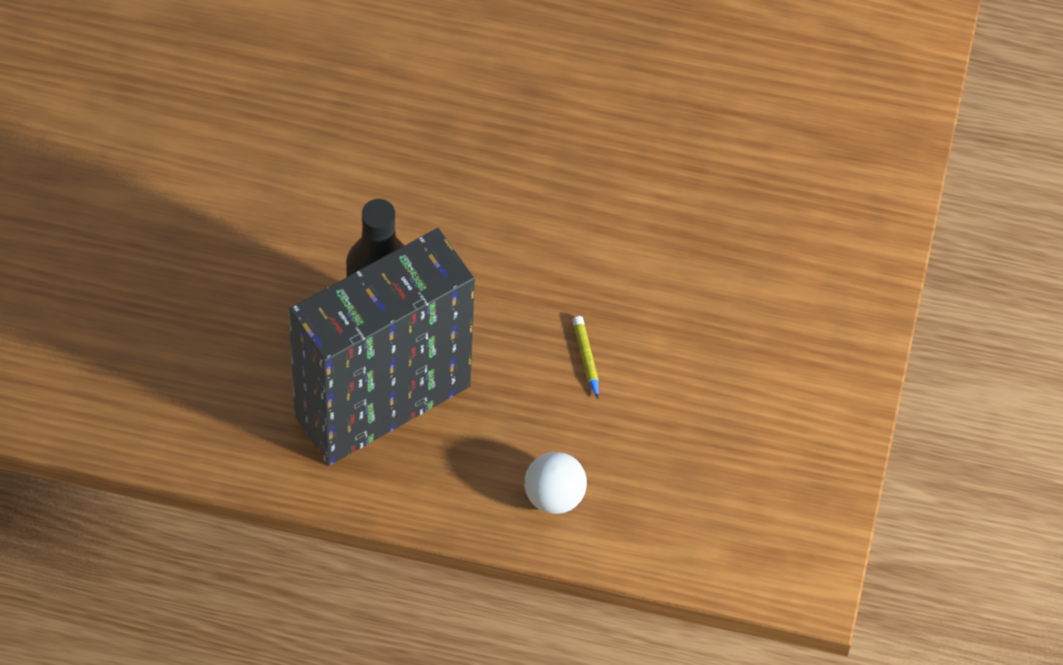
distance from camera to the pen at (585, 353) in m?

3.48m

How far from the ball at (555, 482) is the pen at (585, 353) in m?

0.16m

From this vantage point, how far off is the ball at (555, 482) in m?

3.37m

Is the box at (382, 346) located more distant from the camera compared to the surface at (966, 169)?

no

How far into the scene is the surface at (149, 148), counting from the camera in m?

3.58m

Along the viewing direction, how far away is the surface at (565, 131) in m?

3.60m

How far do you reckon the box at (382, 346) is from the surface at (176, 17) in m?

0.53m

